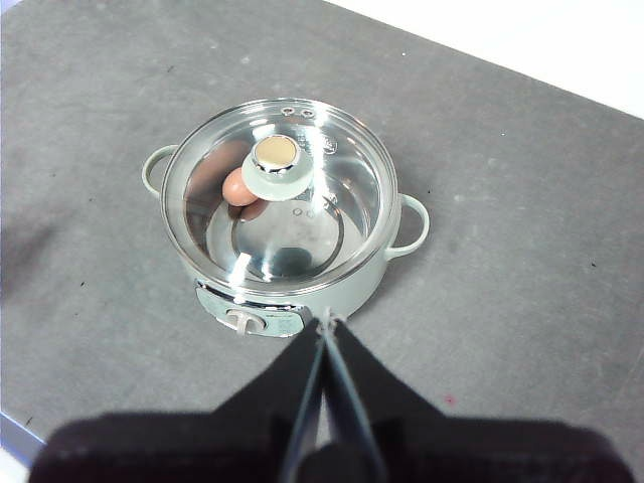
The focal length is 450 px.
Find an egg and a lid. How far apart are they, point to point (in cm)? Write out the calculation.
Egg: pixel (237, 195), depth ≈ 52.2 cm
Lid: pixel (298, 242), depth ≈ 56.0 cm
Offset across the image ≈ 8.6 cm
Depth offset = 56.0 − 52.2 = 3.8 cm
Total distance = √(offset across the image² + depth offset²) = √(8.6² + 3.8²) = 9.4 cm
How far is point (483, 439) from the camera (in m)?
0.055
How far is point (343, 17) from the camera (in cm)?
80.4
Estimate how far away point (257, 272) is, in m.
0.526
